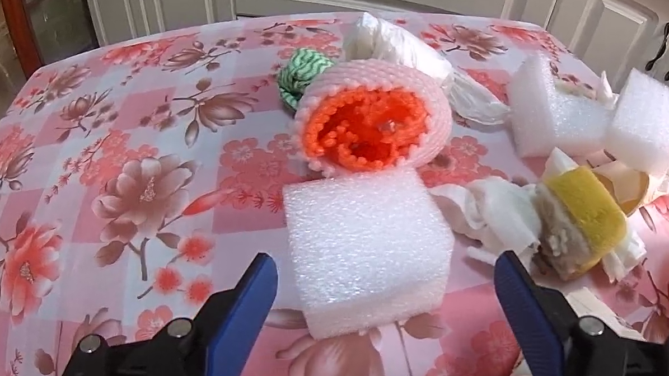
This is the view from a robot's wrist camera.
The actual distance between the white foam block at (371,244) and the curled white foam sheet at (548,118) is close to 16.0 cm.
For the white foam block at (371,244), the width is 6.8 cm.
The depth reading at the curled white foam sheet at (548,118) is 22.1 cm.
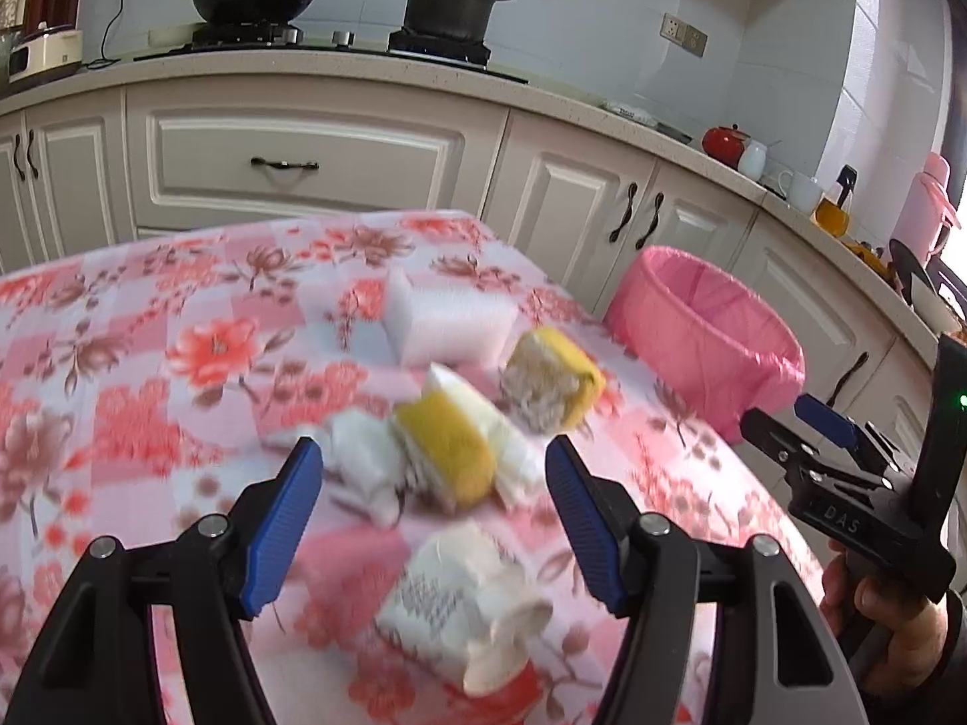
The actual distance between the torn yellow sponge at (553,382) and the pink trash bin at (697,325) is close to 17.6 cm.
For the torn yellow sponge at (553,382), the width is 6.8 cm.
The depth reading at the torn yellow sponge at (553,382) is 26.1 cm.
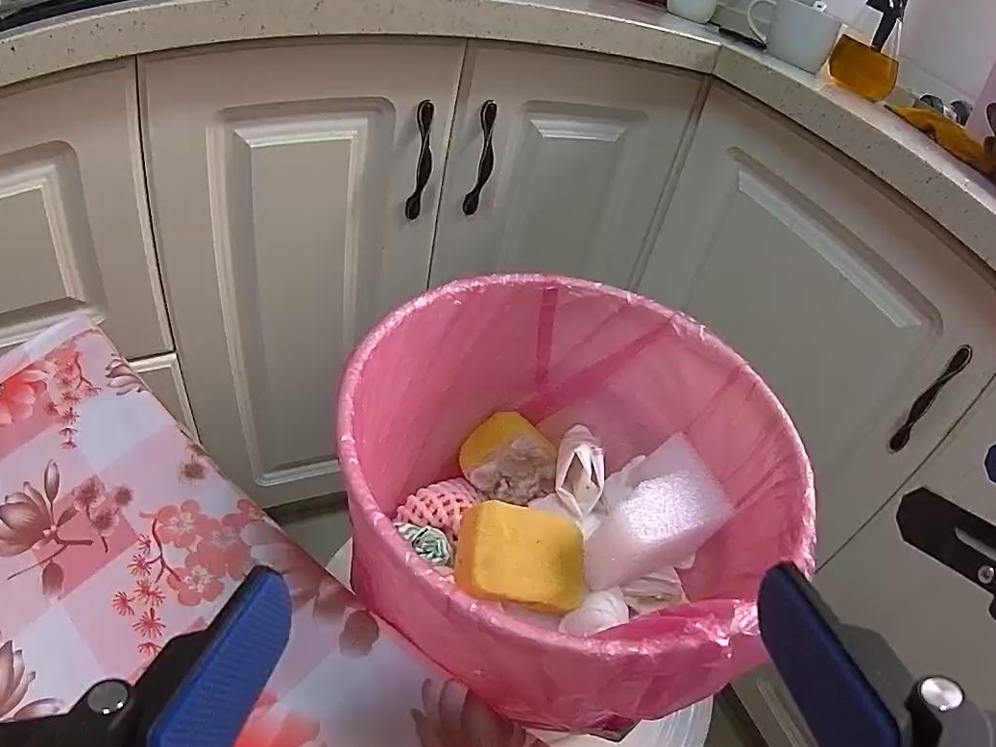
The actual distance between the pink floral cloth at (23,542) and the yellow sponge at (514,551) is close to 27.0 cm.
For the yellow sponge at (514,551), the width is 4.7 cm.
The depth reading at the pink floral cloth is 22.6 cm.
